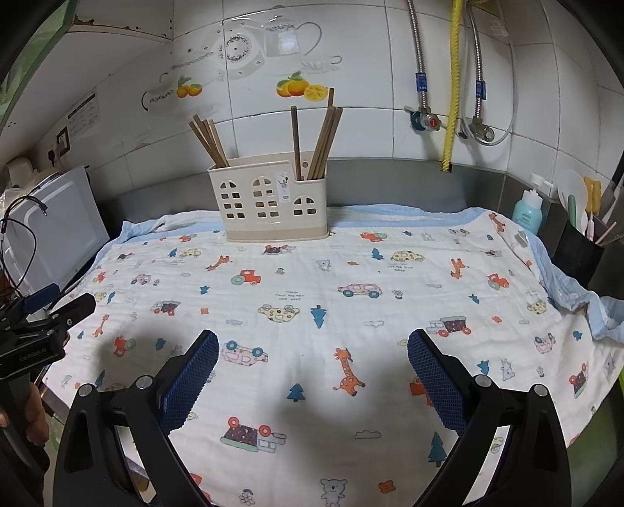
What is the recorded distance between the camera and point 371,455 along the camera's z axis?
0.145m

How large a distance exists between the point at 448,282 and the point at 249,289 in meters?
0.282

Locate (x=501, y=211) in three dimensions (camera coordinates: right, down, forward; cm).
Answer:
(48.0, -13.7, 45.4)

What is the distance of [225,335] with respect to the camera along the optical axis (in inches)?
10.28

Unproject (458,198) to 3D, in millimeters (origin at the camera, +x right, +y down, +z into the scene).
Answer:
(343, -156, 468)

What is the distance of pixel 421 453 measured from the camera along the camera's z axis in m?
0.137

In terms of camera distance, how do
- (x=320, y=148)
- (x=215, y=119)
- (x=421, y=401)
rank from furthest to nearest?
(x=215, y=119)
(x=320, y=148)
(x=421, y=401)

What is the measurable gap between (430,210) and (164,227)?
0.631 meters

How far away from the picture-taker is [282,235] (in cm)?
41.4

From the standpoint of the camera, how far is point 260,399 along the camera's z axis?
7.72 inches

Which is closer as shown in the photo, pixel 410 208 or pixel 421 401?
pixel 421 401

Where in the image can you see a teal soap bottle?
[528, 210]

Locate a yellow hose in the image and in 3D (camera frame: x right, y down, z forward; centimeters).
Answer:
(454, 85), at (28.5, -35.6, 31.1)

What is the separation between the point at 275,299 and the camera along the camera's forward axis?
30.3 cm

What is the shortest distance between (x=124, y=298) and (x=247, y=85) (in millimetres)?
463

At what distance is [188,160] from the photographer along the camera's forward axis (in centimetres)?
46.7

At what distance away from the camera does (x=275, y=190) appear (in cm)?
36.4

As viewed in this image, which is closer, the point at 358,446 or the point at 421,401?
the point at 358,446

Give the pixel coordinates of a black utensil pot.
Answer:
(577,249)

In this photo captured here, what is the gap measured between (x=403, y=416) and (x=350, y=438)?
51 millimetres
